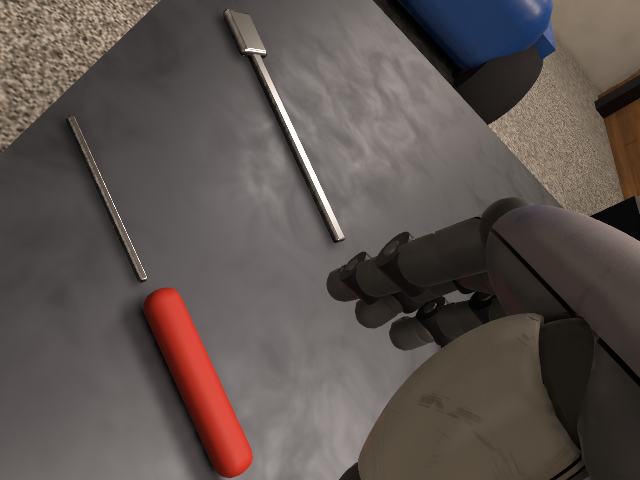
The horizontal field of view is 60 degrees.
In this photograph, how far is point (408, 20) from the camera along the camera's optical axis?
8.667 feet

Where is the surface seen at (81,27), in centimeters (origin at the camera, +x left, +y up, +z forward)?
(67.7, 60.4, 157.0)

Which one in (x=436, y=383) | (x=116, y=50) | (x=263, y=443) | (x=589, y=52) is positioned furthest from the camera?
(x=589, y=52)

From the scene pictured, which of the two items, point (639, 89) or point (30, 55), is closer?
point (30, 55)

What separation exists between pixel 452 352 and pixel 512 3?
261.6 centimetres

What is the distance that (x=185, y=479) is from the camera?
339mm

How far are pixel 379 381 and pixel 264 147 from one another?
9.51 inches

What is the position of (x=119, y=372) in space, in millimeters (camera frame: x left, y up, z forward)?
(123, -81, 339)

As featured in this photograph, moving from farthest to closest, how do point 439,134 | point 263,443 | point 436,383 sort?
point 439,134
point 263,443
point 436,383

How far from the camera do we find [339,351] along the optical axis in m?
0.477

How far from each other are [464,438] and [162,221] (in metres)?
0.363

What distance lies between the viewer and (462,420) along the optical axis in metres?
0.076

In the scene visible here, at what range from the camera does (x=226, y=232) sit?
0.447 m

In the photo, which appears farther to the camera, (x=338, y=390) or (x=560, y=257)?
(x=338, y=390)

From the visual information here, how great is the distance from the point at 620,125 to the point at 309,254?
6.187 metres

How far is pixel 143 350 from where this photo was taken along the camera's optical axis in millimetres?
356

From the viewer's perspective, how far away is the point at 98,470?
0.308 meters

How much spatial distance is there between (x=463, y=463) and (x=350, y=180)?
53.5 cm

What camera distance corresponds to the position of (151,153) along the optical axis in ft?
1.410

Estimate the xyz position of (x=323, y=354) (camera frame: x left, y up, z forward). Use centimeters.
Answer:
(-0.3, -9.6, 46.2)

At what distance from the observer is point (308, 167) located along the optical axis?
1.791 ft

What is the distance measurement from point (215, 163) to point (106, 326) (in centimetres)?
18.0

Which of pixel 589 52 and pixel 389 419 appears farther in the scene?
pixel 589 52
